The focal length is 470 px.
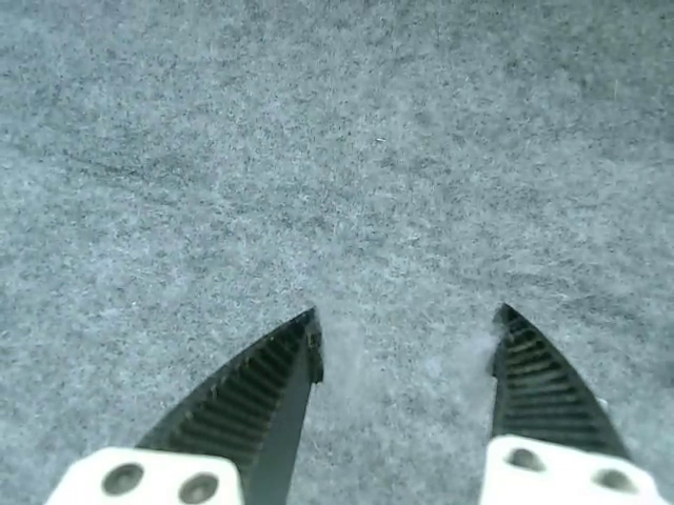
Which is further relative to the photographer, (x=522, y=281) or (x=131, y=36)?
(x=131, y=36)

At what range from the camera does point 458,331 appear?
17.2cm

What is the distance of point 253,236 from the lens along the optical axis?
17.9 centimetres

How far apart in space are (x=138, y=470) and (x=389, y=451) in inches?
4.19

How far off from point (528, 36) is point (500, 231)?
0.291 ft

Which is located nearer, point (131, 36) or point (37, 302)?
point (37, 302)

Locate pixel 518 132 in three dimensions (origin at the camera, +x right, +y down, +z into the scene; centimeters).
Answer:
(7.3, -4.8, 19.2)

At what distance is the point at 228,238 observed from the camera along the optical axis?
7.02 inches

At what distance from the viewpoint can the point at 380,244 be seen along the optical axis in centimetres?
17.9

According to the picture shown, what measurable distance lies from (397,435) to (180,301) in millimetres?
90

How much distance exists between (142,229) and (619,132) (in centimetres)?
19.2

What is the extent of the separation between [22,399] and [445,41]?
0.21 meters

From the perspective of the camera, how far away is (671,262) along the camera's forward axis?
18.0 centimetres

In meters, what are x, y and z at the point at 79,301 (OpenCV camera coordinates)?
(-0.092, 0.018, 0.172)

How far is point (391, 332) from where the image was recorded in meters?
0.17

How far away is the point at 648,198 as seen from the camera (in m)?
0.19

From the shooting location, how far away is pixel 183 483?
0.07 m

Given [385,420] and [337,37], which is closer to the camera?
[385,420]

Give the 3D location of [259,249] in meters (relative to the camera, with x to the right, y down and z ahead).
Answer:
(-0.029, -0.001, 0.177)

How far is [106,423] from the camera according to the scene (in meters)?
0.16

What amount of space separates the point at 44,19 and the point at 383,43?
5.65 inches
